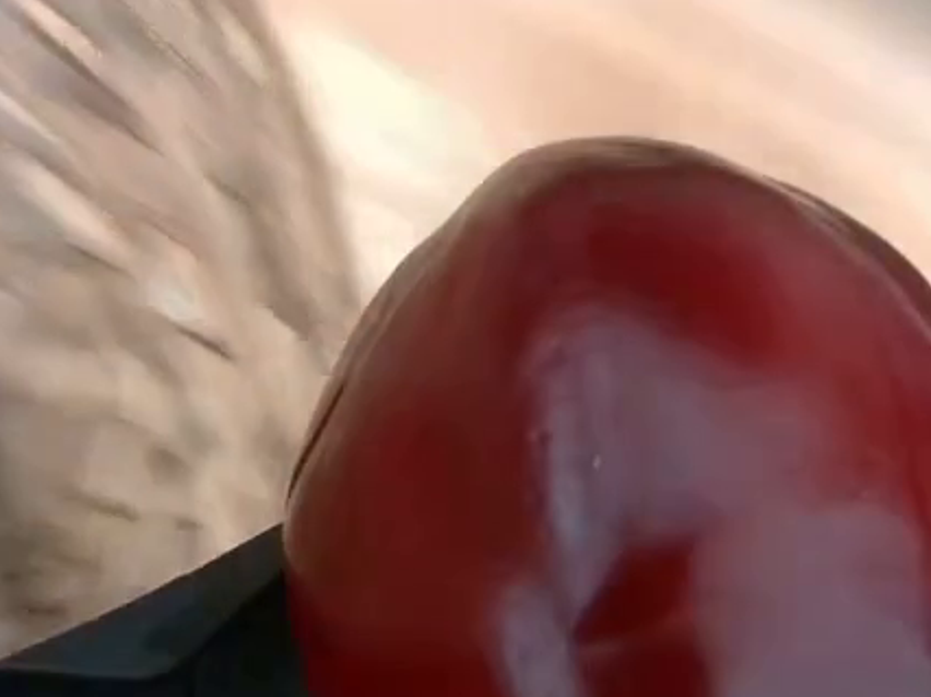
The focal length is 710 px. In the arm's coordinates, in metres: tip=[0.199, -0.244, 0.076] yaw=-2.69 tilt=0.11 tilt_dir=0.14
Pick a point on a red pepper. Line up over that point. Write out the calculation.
Red pepper: at (663, 529)
Where the gripper would land: (619, 367)
Error right in the image ≈ 0.003 m
Error up in the image ≈ 0.025 m (measured in the arm's xy plane; from this camera angle, the point appears below the landing spot)
Image right, in the arm's axes = (cos(yaw), sin(yaw)) = (cos(-2.69), sin(-2.69)) = (-0.900, -0.436)
Image up, in the arm's axes = (-sin(yaw), cos(yaw)) = (0.436, -0.900)
Move = error right * image right + error up * image up = 0.003 * (-0.900, -0.436) + 0.025 * (0.436, -0.900) = (0.008, -0.024) m
Target = tip + move = (0.199, -0.244) + (0.008, -0.024) = (0.207, -0.268) m
Length of the move = sqrt(0.008^2 + (-0.024)^2) = 0.025 m
Lined up to begin with (within 0.02 m)? 0.025 >= 0.02, so no
